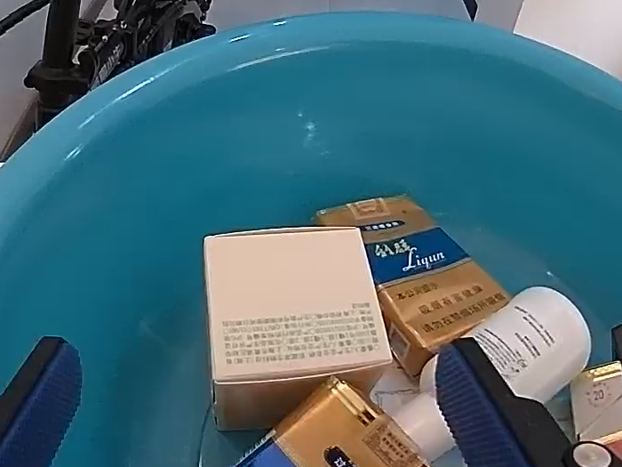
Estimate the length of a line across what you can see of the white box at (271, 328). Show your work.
Real size ≈ 5.8 cm
Opposite edges: (209, 334), (382, 320)
Apparent size = √((382 − 209)² + (334 − 320)²) = 174 px
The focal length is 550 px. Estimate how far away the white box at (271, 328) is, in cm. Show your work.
Distance from the camera = focal length × real size ÷ apparent size = 550 × 5.8 ÷ 174 = 18.3 cm
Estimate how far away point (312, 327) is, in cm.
17.5
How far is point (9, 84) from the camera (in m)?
1.24
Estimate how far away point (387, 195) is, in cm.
26.0
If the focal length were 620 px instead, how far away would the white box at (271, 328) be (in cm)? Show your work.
Distance from the camera = focal length × real size ÷ apparent size = 620 × 5.8 ÷ 174 = 20.7 cm
